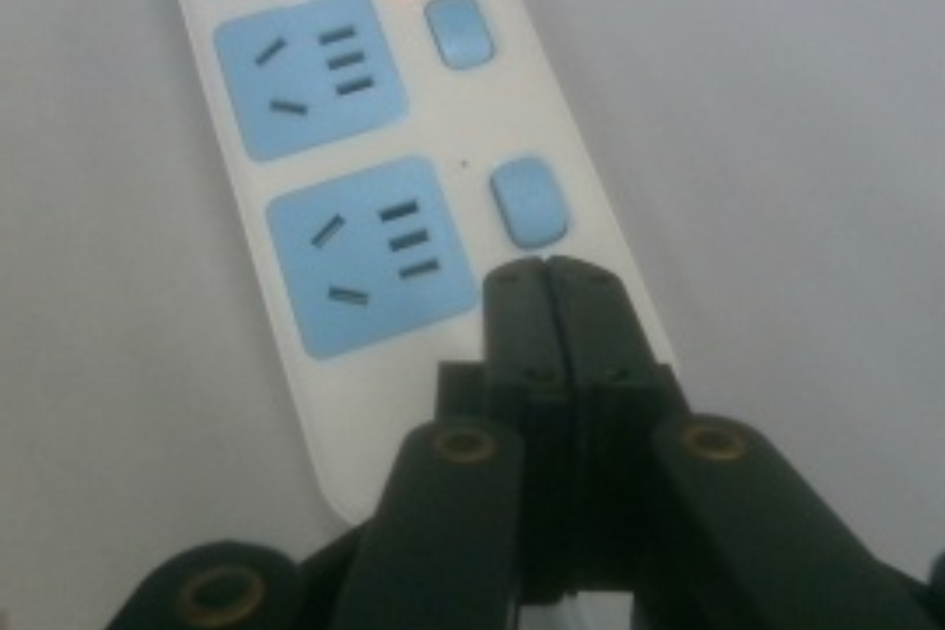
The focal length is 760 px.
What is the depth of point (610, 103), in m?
0.194
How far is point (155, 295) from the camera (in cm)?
17.4
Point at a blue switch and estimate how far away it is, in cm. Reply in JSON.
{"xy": [523, 183], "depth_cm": 15.3}
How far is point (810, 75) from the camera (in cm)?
19.9
